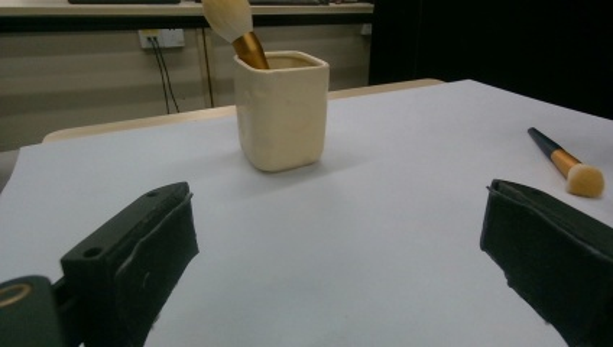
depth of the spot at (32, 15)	86.6 cm
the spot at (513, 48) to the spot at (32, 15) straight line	153.0 cm
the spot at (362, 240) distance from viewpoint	25.6 cm
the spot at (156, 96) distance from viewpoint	138.7 cm
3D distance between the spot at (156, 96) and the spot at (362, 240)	139.5 cm
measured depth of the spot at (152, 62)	131.7 cm
